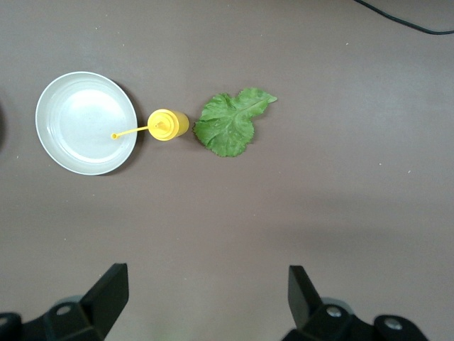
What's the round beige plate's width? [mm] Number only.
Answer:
198
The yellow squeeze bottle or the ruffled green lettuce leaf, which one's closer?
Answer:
yellow squeeze bottle
